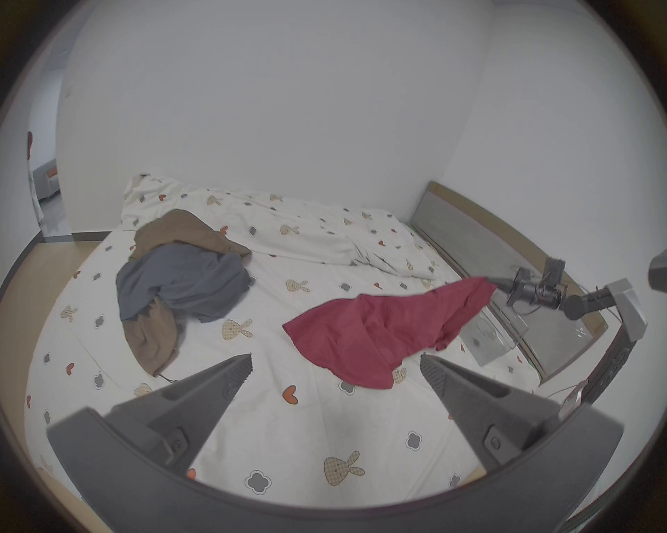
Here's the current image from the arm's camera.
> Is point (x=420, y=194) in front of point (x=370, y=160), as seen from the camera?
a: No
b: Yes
a
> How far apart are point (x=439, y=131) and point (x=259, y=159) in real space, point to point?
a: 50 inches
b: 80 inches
a
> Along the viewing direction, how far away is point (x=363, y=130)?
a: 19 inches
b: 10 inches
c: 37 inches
c
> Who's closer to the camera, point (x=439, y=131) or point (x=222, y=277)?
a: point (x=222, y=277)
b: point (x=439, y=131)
a
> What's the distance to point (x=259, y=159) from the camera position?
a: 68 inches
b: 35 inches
b
